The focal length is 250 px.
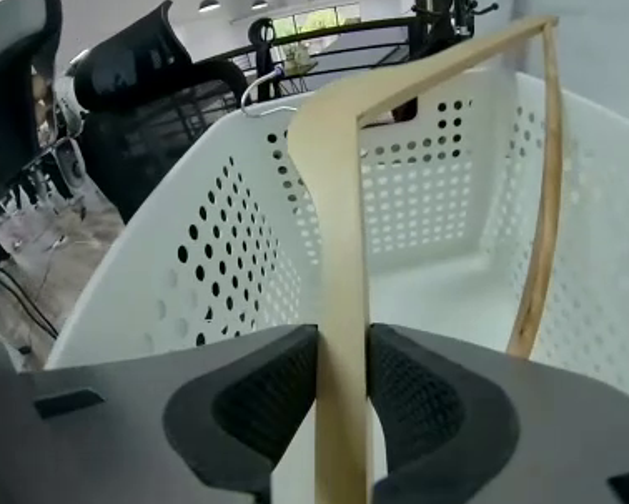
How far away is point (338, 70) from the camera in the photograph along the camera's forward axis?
2.081 m

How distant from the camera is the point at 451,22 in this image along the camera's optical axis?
0.399 m

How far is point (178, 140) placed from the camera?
0.505 meters

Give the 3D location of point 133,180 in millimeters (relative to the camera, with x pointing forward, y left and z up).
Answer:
(580, 478, 167)

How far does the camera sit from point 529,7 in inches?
13.33

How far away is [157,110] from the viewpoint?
1.550 feet

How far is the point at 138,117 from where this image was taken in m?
0.487

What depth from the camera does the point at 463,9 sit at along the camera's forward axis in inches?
14.89

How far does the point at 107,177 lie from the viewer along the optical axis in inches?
22.87

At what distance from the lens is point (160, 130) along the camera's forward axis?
49.8 cm

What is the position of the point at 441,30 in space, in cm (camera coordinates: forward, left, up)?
(41.1, -29.9, 51.8)

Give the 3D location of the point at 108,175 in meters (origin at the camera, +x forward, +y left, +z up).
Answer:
(0.578, 0.568, 0.182)
